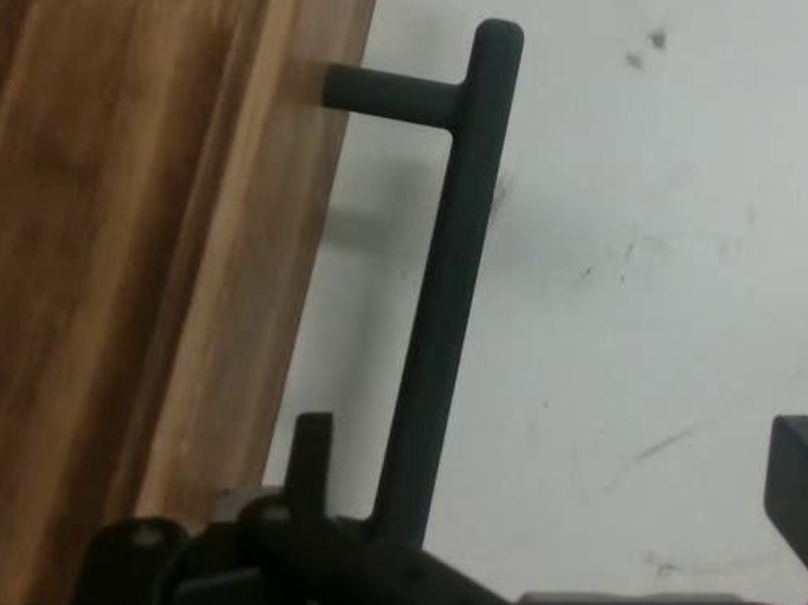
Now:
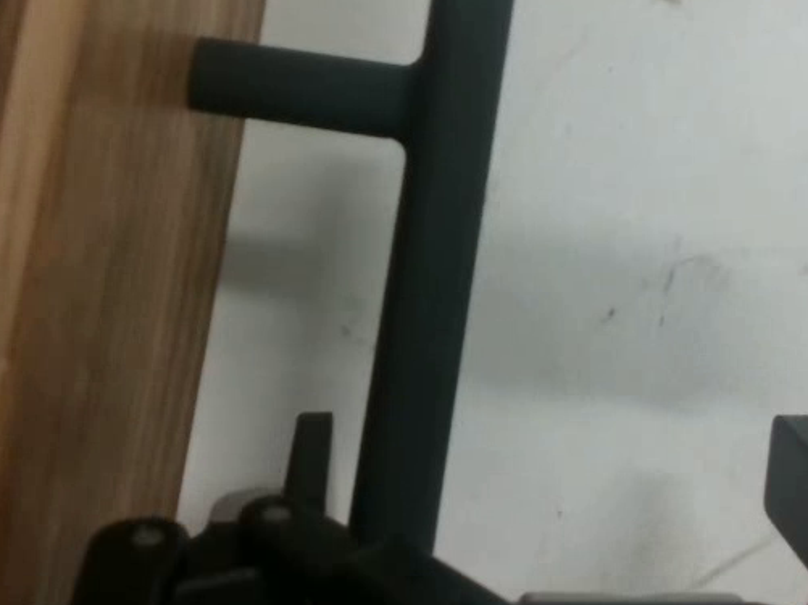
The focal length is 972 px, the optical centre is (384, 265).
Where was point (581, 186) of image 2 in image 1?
[571, 185]
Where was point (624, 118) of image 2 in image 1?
[603, 142]
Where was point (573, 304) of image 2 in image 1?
[562, 264]
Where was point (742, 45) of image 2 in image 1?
[685, 97]
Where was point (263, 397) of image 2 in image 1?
[345, 317]
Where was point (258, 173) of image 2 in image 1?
[350, 167]
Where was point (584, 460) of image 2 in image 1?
[564, 369]
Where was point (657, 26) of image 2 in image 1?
[627, 82]
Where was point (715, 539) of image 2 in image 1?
[653, 427]
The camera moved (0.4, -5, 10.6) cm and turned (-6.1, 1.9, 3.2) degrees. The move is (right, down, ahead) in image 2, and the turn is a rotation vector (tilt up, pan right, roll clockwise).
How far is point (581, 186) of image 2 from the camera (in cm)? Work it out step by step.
Match in image 1: (571, 185)
Lens distortion: small
With the camera's turn undone = (571, 185) rotated by (6.1, -1.9, -3.2) degrees = (533, 71)
Parallax in y = 71 − 186 = -115 px
Pixels from centre = 71 − 265 = -194 px
Depth = (focal length × move down − pixels from centre × move ahead) ÷ parallax = (972 × (-5) − (-194) × 10.6) ÷ (-115) = (-4860 − (-2056.4)) ÷ (-115) = -2803.6 ÷ (-115) = 24.4 cm
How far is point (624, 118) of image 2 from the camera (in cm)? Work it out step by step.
Match in image 1: (603, 142)
Lens distortion: small
With the camera's turn undone = (603, 142) rotated by (6.1, -1.9, -3.2) degrees = (563, 25)
Parallax in y = 25 − 118 = -93 px
Pixels from centre = 25 − 265 = -240 px
Depth = (focal length × move down − pixels from centre × move ahead) ÷ parallax = (972 × (-5) − (-240) × 10.6) ÷ (-93) = (-4860 − (-2544)) ÷ (-93) = -2316 ÷ (-93) = 24.9 cm
